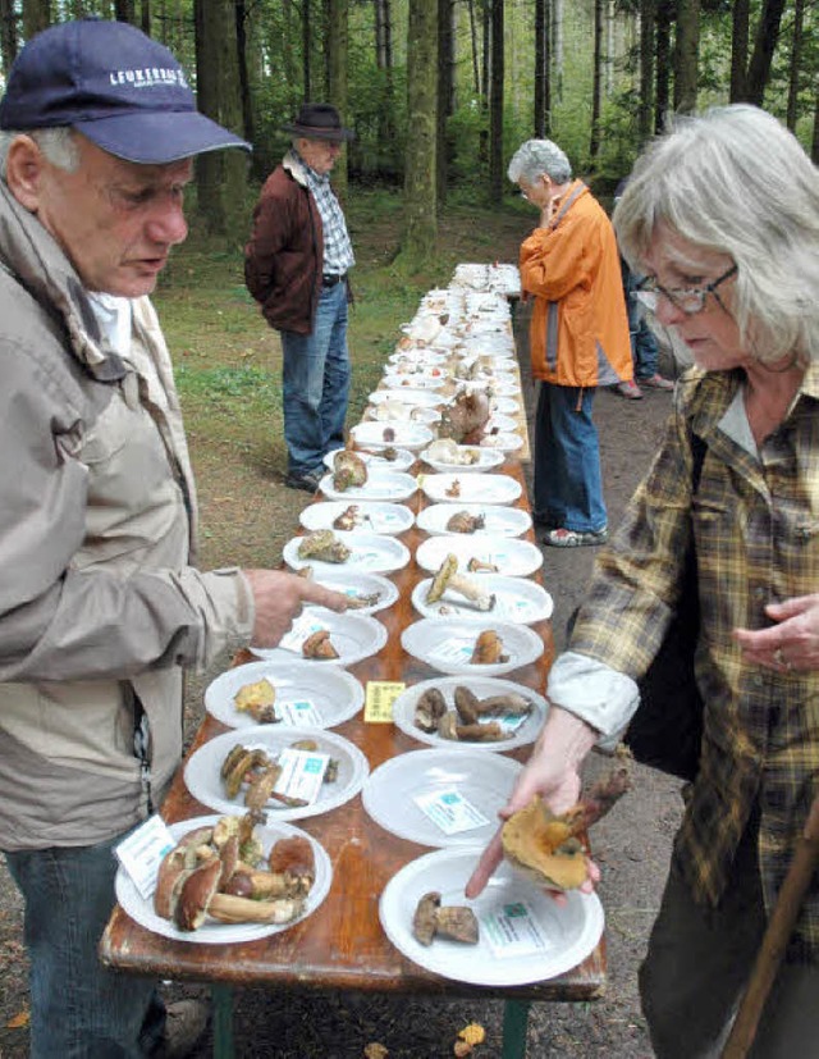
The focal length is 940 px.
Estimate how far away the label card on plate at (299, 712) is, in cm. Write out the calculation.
Endpoints: (275, 715), (321, 717)
True span ≈ 11.5 cm
Span in pixels = √((321 - 275)² + (717 - 715)²) = 46 px
Distance from the camera = focal length · true span / span in pixels = 940 · 11.5 / 46 = 235.0 cm
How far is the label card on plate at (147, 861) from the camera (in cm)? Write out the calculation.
Endpoints: (127, 878), (175, 839)
True span ≈ 11.4 cm
Span in pixels = √((175 - 127)² + (878 - 839)²) = 62 px
Distance from the camera = focal length · true span / span in pixels = 940 · 11.4 / 62 = 172.8 cm
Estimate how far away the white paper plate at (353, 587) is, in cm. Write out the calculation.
Endpoints: (305, 575), (397, 589)
True span ≈ 30.6 cm
Span in pixels = √((397 - 305)² + (589 - 575)²) = 93 px
Distance from the camera = focal length · true span / span in pixels = 940 · 30.6 / 93 = 309.3 cm
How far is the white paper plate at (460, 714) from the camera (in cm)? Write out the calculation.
Endpoints: (393, 705), (544, 719)
True span ≈ 37.8 cm
Span in pixels = √((544 - 393)² + (719 - 705)²) = 152 px
Distance from the camera = focal length · true span / span in pixels = 940 · 37.8 / 152 = 233.8 cm
